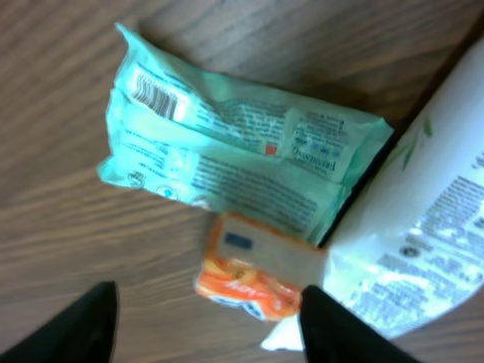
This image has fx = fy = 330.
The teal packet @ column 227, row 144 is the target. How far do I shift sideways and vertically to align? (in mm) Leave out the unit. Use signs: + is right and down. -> (8, -24)
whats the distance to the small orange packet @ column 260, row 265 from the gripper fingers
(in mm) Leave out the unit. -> 64
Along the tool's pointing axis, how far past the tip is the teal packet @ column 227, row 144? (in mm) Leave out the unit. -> 70
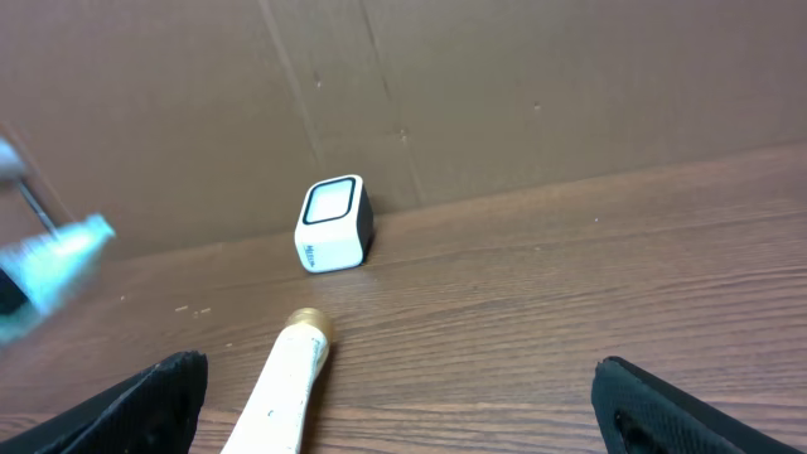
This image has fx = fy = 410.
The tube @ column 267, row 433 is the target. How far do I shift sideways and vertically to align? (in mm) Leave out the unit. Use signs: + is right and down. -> (-94, 182)
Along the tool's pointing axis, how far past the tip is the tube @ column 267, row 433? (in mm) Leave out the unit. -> 128
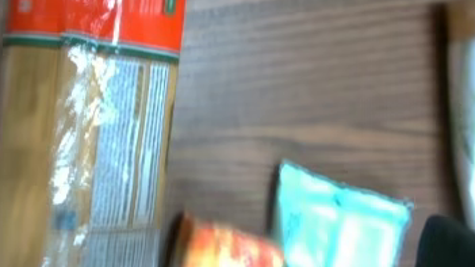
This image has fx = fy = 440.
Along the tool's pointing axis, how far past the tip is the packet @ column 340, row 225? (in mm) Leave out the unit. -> 108
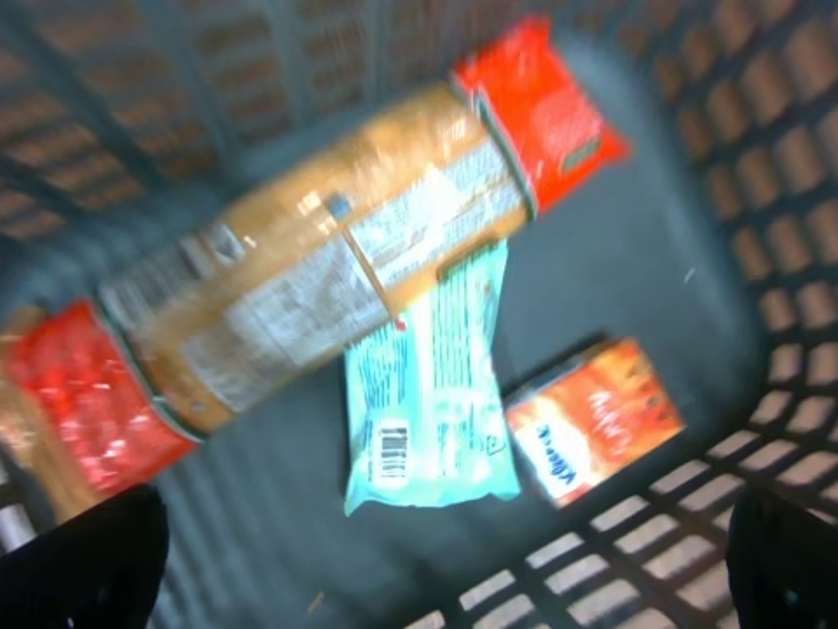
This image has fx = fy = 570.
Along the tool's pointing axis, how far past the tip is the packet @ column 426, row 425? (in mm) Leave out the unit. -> 138
